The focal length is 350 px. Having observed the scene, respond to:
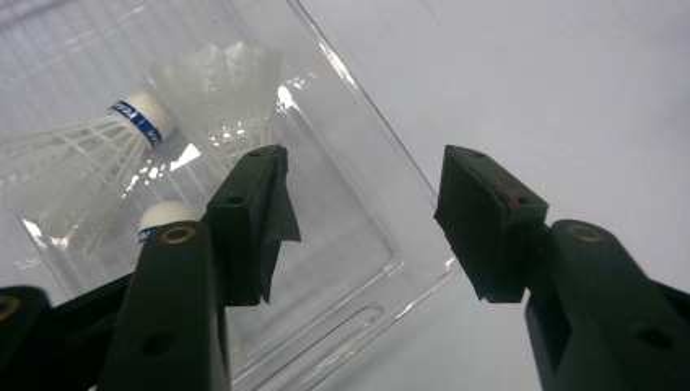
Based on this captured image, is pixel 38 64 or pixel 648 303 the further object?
pixel 38 64

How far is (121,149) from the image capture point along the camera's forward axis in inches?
6.11

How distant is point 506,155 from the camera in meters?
0.22

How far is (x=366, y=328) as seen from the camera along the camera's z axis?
7.56 inches

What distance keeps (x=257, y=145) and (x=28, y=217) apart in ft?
0.29

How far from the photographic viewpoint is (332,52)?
213mm

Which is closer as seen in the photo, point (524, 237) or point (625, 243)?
point (524, 237)

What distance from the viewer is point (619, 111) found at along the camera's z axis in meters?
0.23

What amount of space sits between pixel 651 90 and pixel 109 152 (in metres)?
0.33

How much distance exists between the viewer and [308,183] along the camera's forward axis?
199mm

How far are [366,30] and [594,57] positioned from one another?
0.514 ft

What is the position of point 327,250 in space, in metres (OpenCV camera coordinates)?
(-0.010, 0.030, 0.195)

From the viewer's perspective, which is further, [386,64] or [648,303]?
[386,64]

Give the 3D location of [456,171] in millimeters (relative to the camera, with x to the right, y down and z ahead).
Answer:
(33, -7, 104)

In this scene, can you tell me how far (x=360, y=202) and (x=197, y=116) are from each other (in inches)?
3.79

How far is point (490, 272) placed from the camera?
86 millimetres

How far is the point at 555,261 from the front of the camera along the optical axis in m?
0.07

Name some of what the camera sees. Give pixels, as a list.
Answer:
- clear plastic tray (383,245)
